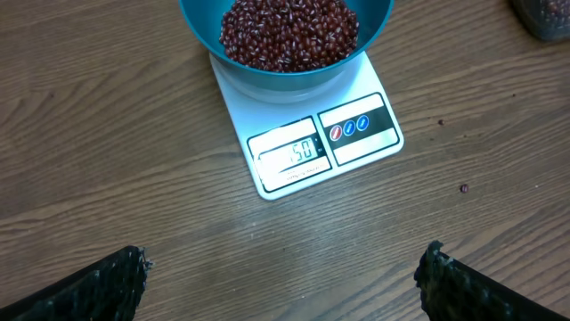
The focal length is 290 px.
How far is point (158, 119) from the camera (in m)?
0.303
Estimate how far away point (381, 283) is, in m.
0.268
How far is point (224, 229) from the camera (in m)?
0.278
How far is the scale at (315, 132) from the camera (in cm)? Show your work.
True span ≈ 15.1 cm
Opposite edges: (236, 130), (378, 78)
Span in the image = √((378 - 236)² + (130 - 78)²) = 151 px
Distance from the camera = focal length × true span / span in the image = 290 × 15.1 / 151 = 29.0 cm
